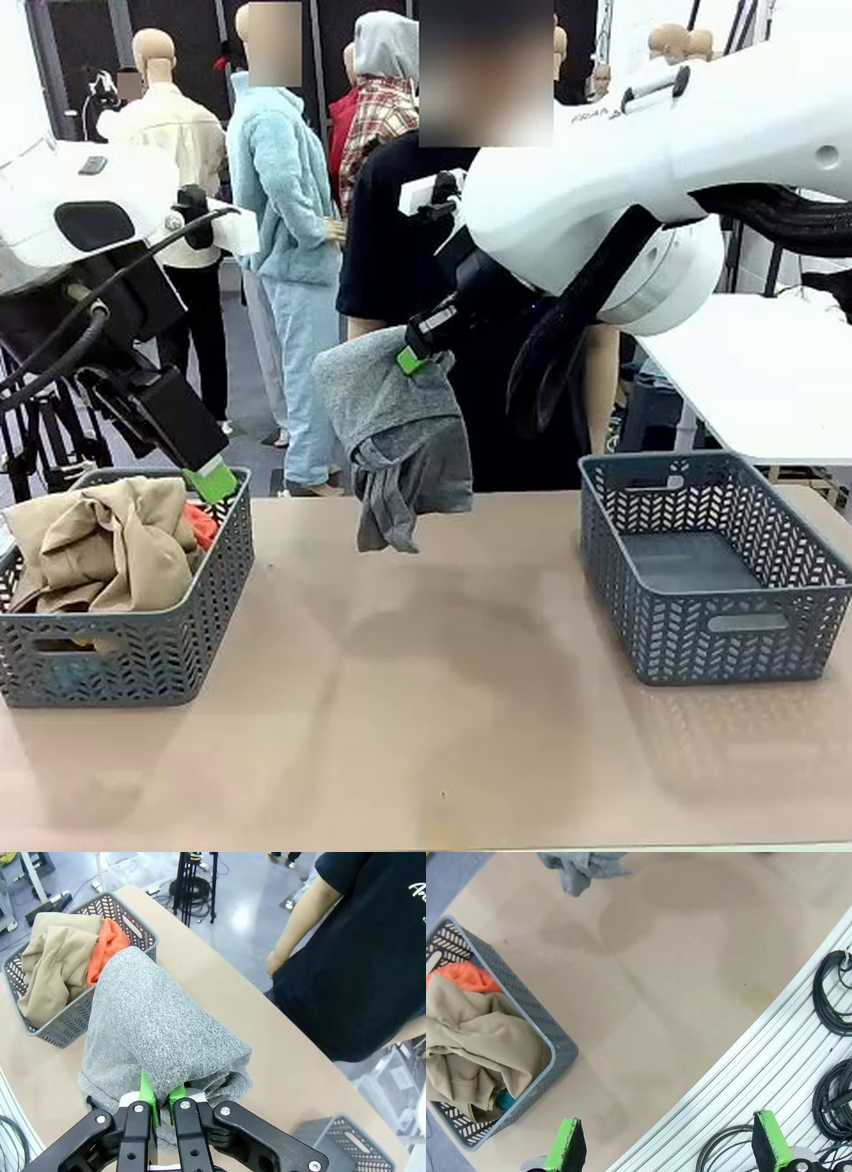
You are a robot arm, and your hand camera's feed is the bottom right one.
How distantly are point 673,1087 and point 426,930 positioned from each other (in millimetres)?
1827

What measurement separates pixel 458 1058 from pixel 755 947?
0.47m

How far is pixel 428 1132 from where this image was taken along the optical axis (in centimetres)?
146.4

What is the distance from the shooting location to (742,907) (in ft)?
1.59

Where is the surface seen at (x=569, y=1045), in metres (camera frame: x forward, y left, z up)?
(0.459, 0.104, -0.050)

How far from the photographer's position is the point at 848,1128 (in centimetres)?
54.0

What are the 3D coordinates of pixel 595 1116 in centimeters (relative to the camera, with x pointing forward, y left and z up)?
(48.8, 7.2, -16.9)

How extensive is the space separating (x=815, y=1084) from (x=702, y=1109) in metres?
0.25

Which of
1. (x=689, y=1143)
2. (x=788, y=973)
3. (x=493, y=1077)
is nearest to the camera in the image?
(x=493, y=1077)

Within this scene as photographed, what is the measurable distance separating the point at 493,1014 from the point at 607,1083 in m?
0.21

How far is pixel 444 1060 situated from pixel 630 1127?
29.9 centimetres

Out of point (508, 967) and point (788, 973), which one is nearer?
point (788, 973)

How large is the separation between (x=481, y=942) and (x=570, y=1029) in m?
0.21

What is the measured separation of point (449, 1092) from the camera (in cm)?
35.6

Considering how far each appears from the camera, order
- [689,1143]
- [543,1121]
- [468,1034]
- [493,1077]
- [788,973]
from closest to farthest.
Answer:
[468,1034] → [493,1077] → [788,973] → [543,1121] → [689,1143]

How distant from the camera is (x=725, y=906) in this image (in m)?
0.49

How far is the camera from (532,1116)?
0.50 metres

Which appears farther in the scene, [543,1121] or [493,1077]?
[543,1121]

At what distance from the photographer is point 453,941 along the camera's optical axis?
0.47 metres

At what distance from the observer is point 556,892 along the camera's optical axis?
0.53 meters

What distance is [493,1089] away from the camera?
412mm

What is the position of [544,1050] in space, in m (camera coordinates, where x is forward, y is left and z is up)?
(0.418, 0.129, -0.053)

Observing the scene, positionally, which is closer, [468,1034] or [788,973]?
[468,1034]
